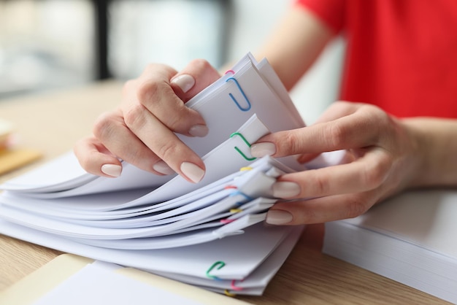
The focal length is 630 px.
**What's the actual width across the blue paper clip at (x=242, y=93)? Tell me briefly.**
8 mm, roughly.

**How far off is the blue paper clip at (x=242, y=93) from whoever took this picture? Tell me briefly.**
Its depth is about 352 mm.

